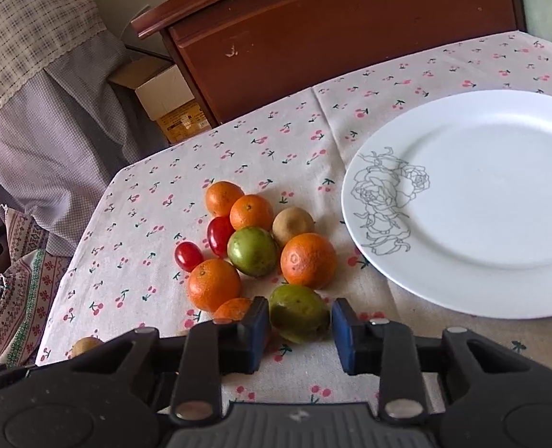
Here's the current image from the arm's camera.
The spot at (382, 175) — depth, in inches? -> 8.8 inches.
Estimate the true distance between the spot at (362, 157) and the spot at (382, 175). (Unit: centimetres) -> 2.4 centimetres.
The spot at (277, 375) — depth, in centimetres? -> 16.6 centimetres.
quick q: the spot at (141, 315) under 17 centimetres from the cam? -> No.
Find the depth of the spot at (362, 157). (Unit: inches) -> 9.5 inches.
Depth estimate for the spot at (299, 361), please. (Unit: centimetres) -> 16.7 centimetres.
